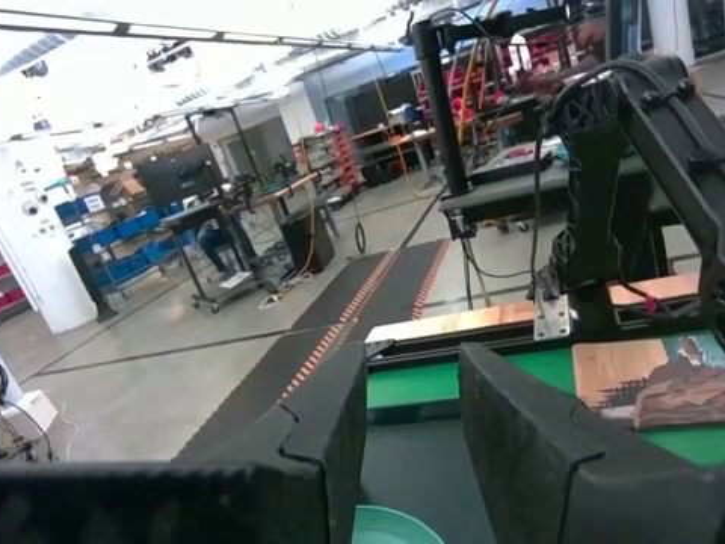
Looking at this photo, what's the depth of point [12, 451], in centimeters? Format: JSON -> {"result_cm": 288.6}
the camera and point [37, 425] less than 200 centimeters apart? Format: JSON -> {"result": false}
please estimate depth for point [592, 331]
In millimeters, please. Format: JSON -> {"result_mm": 679}
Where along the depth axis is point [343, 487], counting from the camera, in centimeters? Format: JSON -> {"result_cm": 7.1}
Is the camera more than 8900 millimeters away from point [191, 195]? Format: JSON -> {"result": false}
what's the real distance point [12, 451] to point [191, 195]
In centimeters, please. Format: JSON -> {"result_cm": 244.2}
